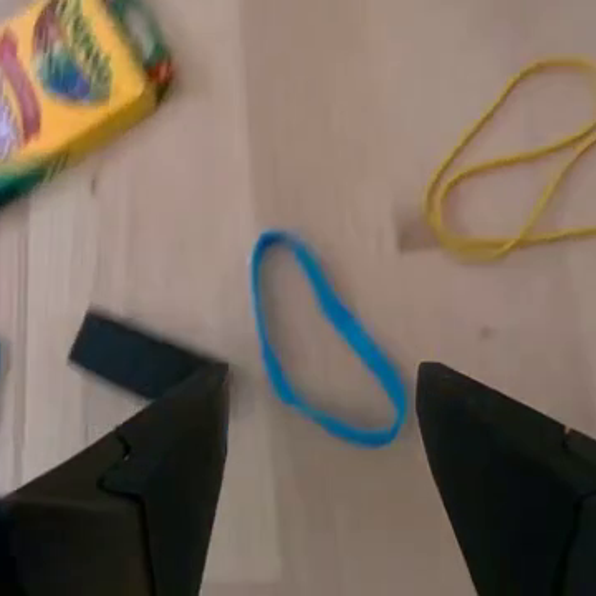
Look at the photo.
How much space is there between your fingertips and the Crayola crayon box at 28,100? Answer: 17.7 centimeters
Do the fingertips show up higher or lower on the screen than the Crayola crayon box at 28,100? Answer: lower
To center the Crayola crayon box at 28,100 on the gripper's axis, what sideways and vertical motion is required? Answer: left by 10.9 centimeters; up by 5.3 centimeters
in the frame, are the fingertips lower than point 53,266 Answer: yes
